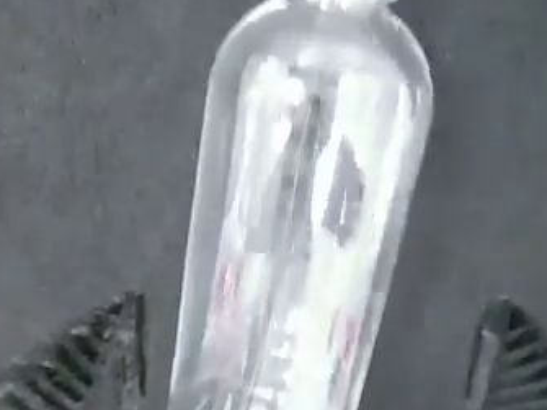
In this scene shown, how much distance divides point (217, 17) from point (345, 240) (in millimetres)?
54

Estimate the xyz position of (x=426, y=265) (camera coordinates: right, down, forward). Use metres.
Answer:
(0.036, 0.014, 0.182)

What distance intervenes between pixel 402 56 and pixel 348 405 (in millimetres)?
75

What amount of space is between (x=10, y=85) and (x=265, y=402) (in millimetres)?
87

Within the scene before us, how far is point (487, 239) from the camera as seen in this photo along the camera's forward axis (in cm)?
18.0

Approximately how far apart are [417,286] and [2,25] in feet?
0.369

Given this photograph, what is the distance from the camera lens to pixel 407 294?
0.185 m

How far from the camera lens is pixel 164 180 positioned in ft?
0.554

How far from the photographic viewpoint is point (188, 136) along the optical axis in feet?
0.540

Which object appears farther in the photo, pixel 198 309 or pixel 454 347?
pixel 454 347

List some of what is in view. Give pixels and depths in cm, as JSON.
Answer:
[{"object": "capless bottle", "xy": [306, 196], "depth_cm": 13.9}]

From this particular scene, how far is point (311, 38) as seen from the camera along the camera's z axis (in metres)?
0.132

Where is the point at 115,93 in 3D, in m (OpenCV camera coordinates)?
(-0.034, -0.024, 0.160)

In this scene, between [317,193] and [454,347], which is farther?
[454,347]

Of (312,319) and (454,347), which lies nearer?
(312,319)

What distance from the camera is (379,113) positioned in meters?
0.134

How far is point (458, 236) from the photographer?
17.9 centimetres

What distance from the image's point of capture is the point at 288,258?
0.144 m
